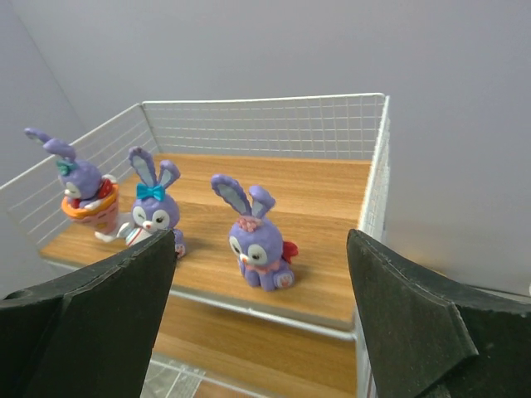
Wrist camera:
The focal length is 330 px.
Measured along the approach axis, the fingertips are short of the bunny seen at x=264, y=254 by 2.0 cm.
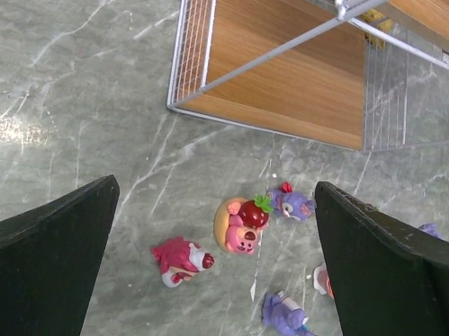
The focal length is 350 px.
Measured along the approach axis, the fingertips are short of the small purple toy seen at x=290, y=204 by 12.1 cm.
